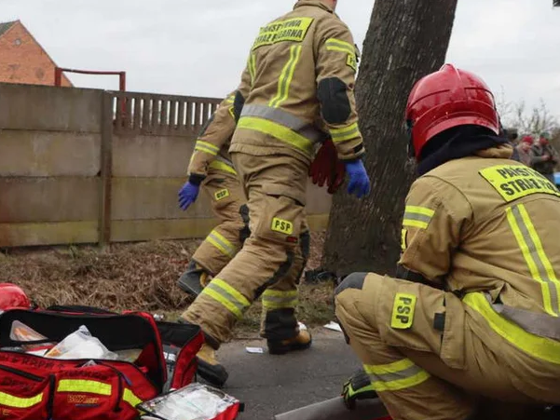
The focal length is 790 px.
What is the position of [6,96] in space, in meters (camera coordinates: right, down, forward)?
(-2.39, -1.00, 6.84)

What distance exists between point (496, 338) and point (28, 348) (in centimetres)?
214

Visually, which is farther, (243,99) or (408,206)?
(243,99)

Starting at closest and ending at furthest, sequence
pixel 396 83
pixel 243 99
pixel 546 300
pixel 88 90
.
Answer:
1. pixel 546 300
2. pixel 243 99
3. pixel 396 83
4. pixel 88 90

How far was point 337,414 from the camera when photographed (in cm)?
303

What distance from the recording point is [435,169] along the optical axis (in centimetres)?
280

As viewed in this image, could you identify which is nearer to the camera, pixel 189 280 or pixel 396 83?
pixel 189 280

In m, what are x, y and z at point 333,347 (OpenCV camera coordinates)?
(0.32, 0.84, 4.84)

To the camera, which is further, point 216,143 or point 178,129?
point 178,129

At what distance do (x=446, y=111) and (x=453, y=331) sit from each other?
0.79 m

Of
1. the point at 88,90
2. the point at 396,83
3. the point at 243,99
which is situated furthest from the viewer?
the point at 88,90

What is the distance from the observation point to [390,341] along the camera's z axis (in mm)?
2680

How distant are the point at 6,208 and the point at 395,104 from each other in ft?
11.3

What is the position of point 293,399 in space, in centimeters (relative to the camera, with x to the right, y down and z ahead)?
(7, 91, 380)

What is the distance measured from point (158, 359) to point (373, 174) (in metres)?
3.24

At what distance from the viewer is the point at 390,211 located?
6196mm

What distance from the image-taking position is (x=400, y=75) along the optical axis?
240 inches

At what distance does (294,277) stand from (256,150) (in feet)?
2.67

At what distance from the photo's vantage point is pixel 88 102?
739 cm

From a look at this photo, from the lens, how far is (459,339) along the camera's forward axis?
2.59m

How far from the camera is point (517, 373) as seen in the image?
2.53 metres

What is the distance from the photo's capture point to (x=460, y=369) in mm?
2609

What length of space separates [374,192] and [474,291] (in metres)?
3.55
